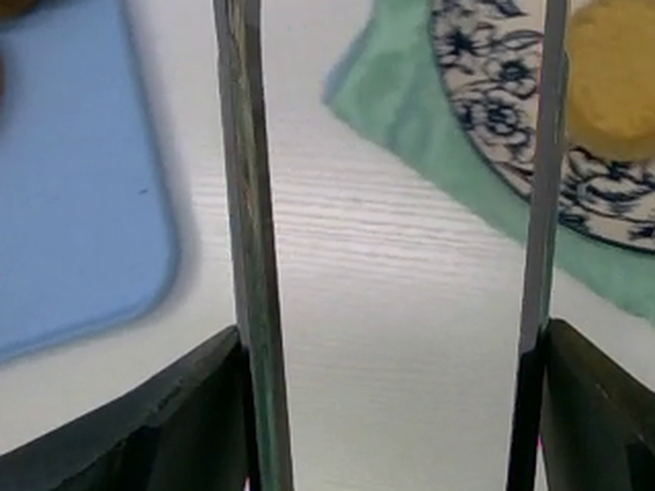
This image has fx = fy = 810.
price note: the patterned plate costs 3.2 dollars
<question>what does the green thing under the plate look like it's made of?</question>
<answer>some kind of fabric</answer>
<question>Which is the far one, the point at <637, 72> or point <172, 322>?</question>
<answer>point <172, 322></answer>
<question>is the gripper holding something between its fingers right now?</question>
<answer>no, there's nothing between the fingers.</answer>
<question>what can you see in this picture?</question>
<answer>there's a blue board or tray, a green cloth, a flower-patterned plate with a round yellowish thing on it, a white table, part of something brownish at the top left, and the gripper's two fingers.</answer>
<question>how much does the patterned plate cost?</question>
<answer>3.2 dollars</answer>
